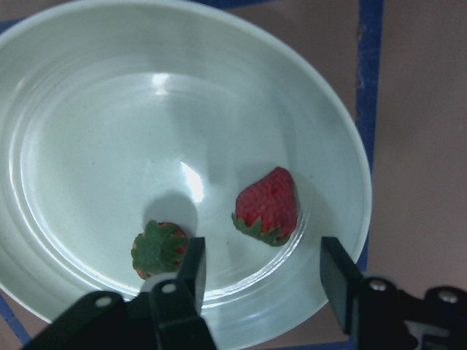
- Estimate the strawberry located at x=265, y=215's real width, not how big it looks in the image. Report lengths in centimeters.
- 2.7 cm
